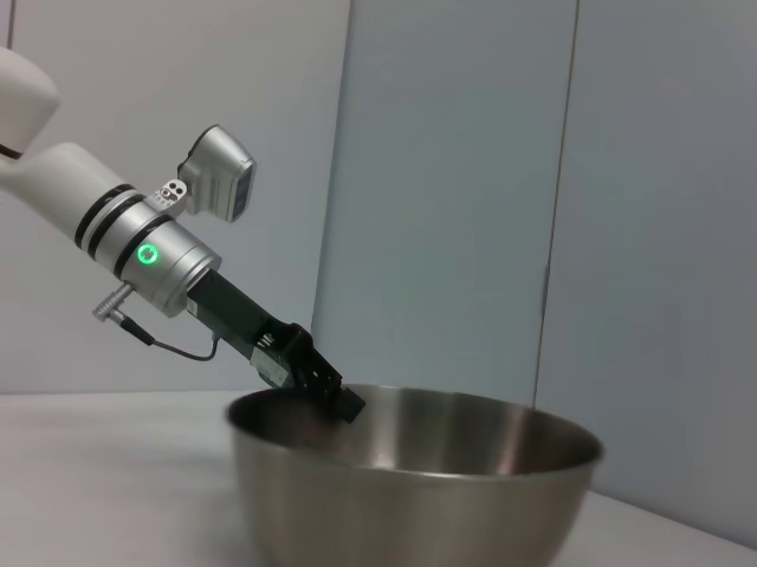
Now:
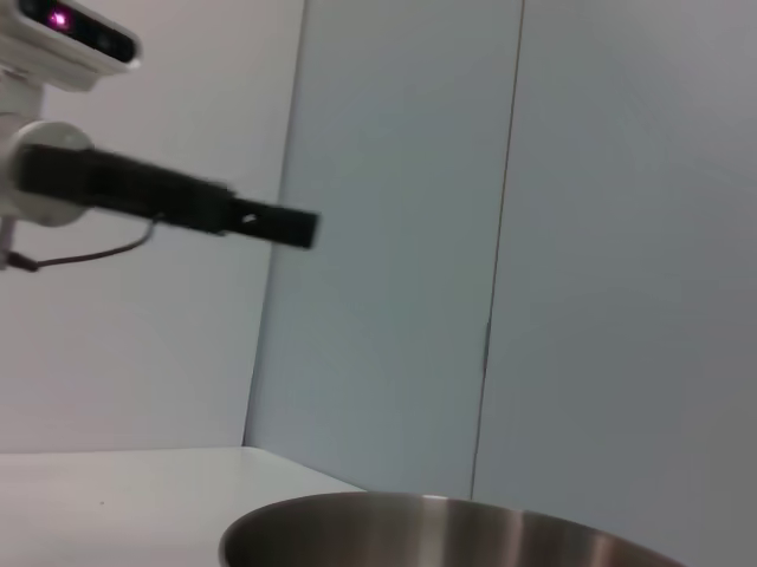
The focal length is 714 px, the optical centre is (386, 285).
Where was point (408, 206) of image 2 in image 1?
[465, 152]
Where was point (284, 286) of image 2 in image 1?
[341, 235]
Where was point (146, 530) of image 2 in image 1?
[224, 462]
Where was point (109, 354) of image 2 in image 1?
hidden
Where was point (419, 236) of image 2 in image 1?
[476, 182]
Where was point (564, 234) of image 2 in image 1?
[627, 175]
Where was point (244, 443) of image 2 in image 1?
hidden
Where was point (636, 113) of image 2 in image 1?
[703, 49]
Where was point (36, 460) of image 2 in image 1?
[115, 400]
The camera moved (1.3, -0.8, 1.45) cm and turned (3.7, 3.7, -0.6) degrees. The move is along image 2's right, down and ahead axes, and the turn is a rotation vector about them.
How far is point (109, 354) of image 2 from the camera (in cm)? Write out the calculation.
In image 1: hidden, so can't triangulate
Estimated depth ≈ 85.6 cm
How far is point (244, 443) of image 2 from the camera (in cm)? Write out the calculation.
In image 1: hidden, so can't triangulate
Estimated depth ≈ 100.0 cm
